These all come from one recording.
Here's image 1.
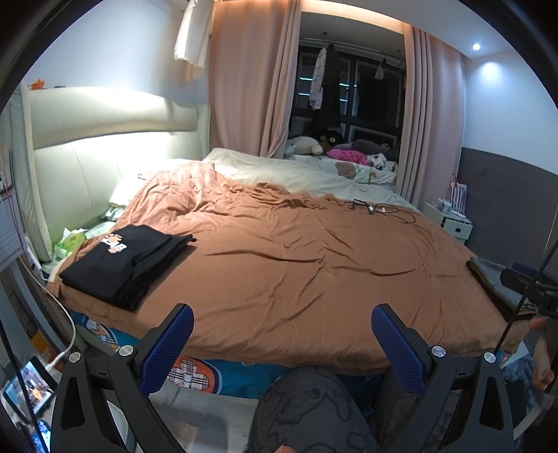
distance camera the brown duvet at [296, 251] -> 0.66 m
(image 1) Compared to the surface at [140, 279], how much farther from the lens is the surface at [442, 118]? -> 0.97 m
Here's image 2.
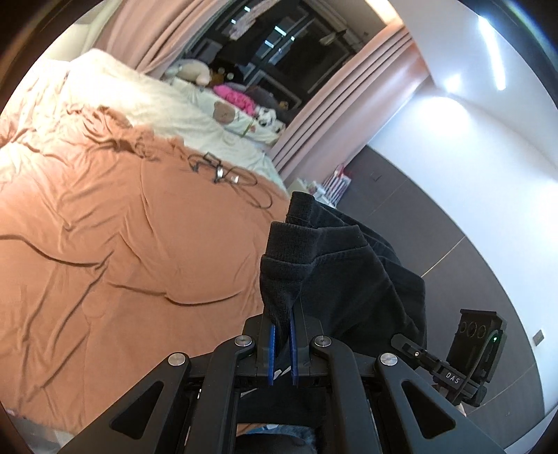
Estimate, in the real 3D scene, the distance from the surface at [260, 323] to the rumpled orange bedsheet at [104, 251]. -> 0.42 m
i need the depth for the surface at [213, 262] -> 0.54 m
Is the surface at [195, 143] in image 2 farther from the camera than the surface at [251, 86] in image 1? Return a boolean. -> false
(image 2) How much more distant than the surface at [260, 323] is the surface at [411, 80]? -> 1.30 m
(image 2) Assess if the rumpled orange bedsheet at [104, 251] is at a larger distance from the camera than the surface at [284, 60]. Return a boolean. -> false
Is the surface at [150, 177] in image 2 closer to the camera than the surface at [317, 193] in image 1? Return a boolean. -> true
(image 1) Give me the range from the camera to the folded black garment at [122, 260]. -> 0.43 m
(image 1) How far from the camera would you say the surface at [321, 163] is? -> 1.82 m
